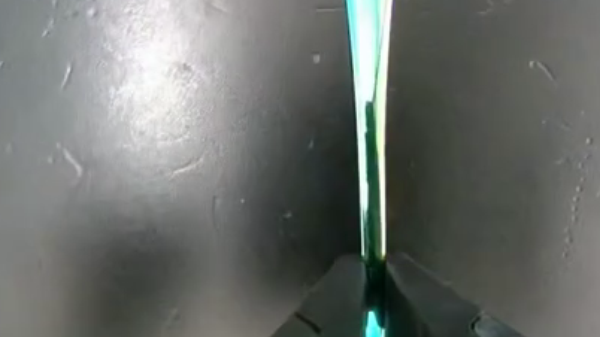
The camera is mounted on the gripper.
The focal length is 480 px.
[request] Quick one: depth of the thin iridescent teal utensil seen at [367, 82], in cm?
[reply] About 9.4 cm.
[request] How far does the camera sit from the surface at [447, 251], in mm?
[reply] It's 94 mm away.
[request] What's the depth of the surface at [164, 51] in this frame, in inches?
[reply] 3.6 in or so.
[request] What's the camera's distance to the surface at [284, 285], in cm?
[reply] About 9.5 cm from the camera.
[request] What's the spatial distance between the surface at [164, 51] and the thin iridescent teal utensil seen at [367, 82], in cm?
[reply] Just about 3.8 cm.
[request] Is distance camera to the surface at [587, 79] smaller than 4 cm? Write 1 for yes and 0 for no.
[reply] 0
